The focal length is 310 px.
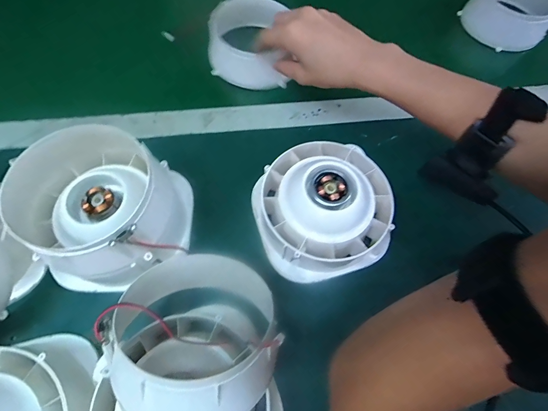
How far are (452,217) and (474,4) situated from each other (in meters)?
0.380

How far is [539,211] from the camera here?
0.275 meters

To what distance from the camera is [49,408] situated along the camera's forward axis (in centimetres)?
22.8

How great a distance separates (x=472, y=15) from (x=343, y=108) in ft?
0.979

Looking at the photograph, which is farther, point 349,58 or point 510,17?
point 510,17

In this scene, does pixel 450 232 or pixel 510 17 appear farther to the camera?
pixel 510 17

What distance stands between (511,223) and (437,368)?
0.208m

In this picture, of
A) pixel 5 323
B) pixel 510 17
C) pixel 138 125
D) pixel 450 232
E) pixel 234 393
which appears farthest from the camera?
pixel 510 17

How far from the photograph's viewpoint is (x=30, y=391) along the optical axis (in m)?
0.226

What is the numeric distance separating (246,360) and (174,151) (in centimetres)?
25.7

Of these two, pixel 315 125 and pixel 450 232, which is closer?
pixel 450 232

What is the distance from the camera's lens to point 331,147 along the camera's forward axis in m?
0.328

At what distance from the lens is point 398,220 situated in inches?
14.79

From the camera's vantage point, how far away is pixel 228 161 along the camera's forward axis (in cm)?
38.4

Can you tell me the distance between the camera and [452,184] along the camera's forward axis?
31.1 centimetres

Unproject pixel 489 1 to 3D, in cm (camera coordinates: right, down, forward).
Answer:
(32.4, -30.7, 46.1)

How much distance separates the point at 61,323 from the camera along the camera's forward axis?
28.8 centimetres

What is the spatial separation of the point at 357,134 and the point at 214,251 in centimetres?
23.1

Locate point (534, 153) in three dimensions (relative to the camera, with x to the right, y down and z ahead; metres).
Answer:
(0.202, -0.041, 0.237)

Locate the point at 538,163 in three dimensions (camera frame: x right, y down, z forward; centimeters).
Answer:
(20.6, -3.3, 23.8)

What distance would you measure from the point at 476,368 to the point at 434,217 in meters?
0.232

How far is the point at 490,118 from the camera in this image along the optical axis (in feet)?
0.827

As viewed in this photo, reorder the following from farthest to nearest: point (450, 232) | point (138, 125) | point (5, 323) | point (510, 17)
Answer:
point (510, 17), point (138, 125), point (450, 232), point (5, 323)
